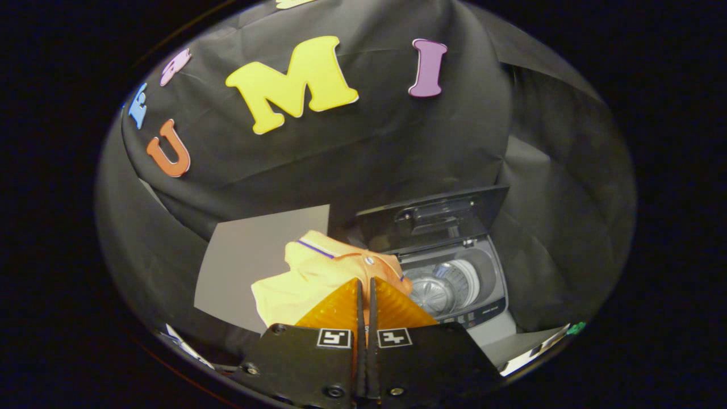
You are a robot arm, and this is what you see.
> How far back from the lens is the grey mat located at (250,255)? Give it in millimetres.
298 millimetres
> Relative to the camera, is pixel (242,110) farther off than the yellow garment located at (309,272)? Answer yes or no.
Yes
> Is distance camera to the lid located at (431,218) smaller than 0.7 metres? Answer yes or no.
Yes
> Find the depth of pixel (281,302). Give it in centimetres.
14.1 centimetres
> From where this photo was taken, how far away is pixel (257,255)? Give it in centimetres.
29.7 centimetres
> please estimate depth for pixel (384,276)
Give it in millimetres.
151 millimetres
